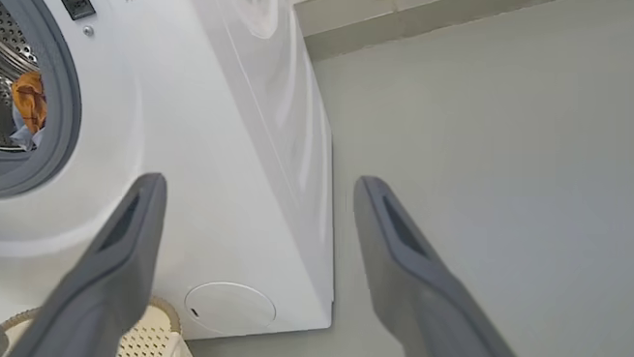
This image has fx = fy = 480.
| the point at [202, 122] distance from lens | 15.2 inches. |
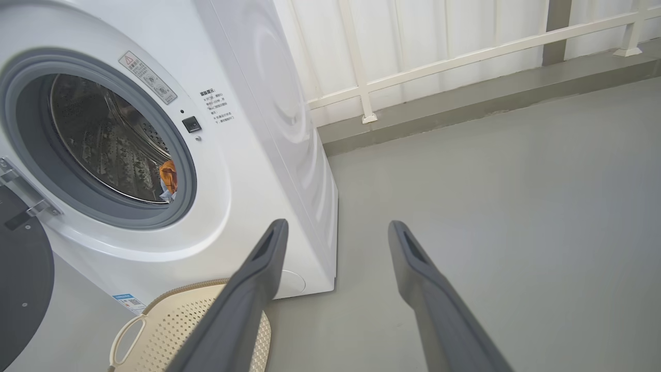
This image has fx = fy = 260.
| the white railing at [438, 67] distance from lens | 41.1 inches. |
